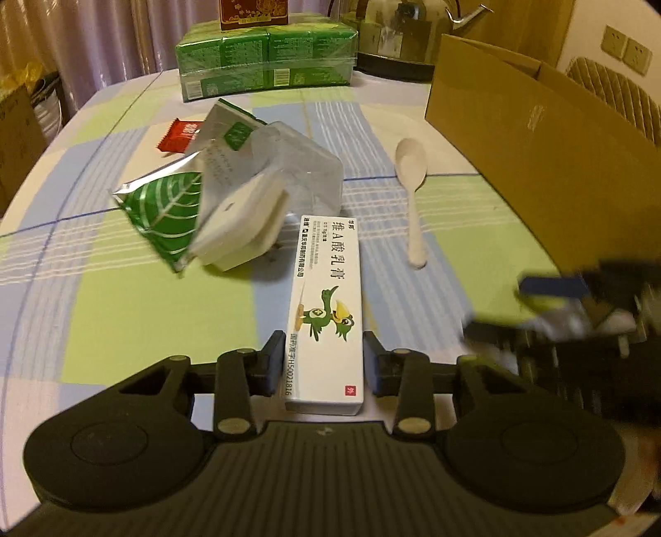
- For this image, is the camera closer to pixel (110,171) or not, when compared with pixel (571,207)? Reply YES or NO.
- NO
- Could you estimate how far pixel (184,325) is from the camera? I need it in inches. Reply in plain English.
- The camera is separated from pixel (184,325) by 7 inches.
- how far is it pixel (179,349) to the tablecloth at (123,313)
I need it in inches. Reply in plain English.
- The distance separating pixel (179,349) and the tablecloth at (123,313) is roughly 2 inches.
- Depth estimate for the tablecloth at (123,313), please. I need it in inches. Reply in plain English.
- Looking through the camera, the tablecloth at (123,313) is about 7 inches away.
